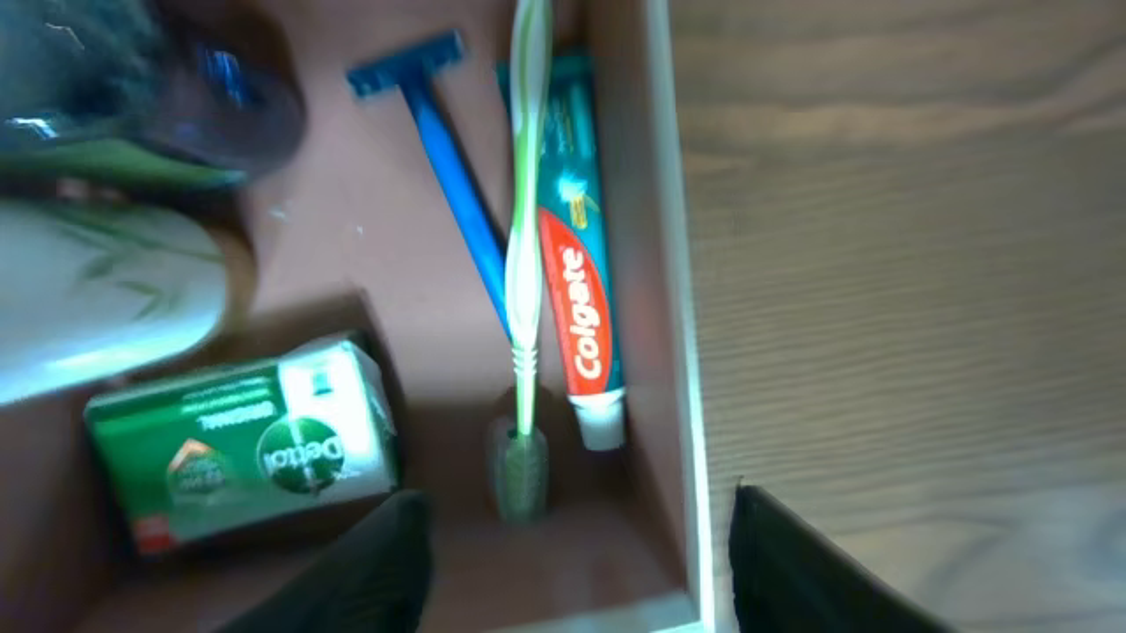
How long is the toothpaste tube at pixel (569, 196) at its longest point? (Unit: cm) A rough figure will do. Just the number. 14
For my lab report, what is the width of the toothpaste tube at pixel (569, 196)? (Unit: cm) A rough figure will do. Just the number. 2
Not the pixel distance, the real one: how far is the container at pixel (600, 570) from the toothpaste tube at pixel (569, 196)? (Unit: cm) A rough figure will do. Just the number. 12
How far does the camera sit from the green-and-white toothbrush at pixel (521, 451)? (Unit: cm) A rough figure will do. Just the number. 21
